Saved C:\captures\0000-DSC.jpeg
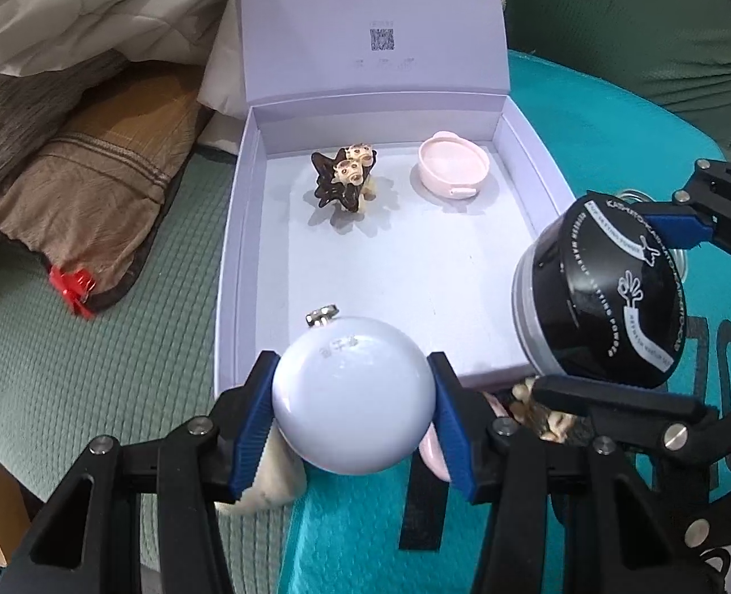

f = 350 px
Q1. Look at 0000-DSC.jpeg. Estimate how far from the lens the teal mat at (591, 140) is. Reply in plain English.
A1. 0.332 m from the camera.

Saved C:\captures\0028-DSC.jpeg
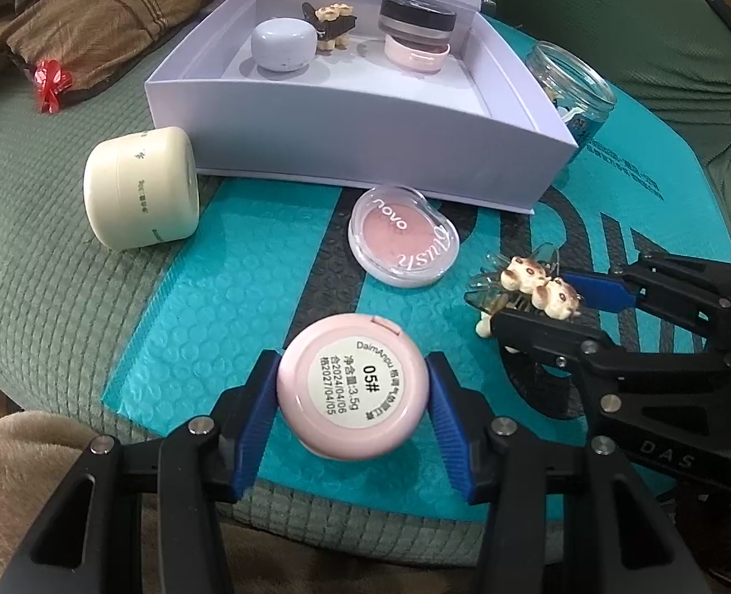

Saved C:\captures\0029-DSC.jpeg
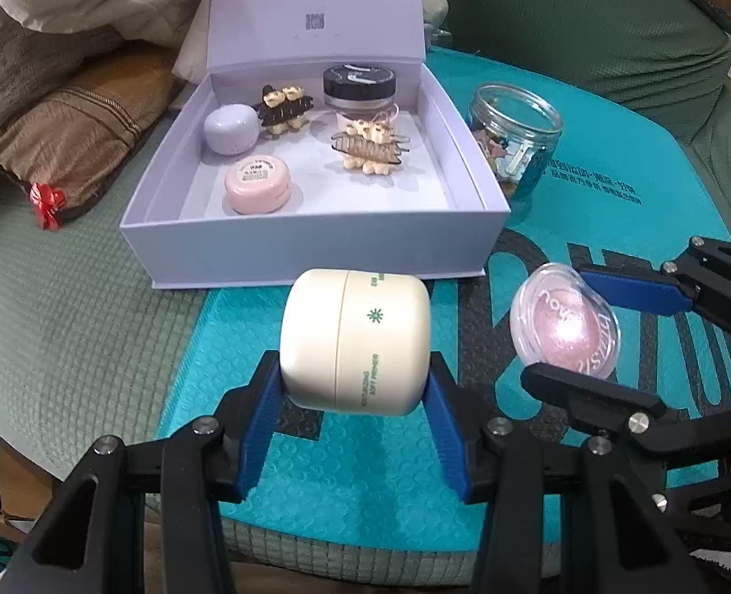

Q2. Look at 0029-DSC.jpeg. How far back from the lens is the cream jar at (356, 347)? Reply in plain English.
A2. Estimated at 0.110 m.

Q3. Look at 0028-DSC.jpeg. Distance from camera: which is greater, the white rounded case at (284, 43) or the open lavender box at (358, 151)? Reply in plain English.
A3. The white rounded case is more distant.

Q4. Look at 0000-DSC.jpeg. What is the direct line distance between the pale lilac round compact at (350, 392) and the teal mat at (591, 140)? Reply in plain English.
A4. About 0.426 m apart.

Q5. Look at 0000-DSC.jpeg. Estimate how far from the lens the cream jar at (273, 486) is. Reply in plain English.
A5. Close to 0.148 m.

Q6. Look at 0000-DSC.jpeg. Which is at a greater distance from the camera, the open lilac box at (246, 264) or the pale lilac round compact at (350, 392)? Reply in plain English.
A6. The open lilac box is farther.

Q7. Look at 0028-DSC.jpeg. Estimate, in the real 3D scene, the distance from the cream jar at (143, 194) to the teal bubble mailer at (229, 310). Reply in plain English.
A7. Around 0.065 m, point to point.

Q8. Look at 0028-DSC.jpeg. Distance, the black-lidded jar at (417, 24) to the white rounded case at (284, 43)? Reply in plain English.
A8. Looks like 0.110 m.

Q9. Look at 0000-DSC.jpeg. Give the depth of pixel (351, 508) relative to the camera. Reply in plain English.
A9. Looks like 0.183 m.

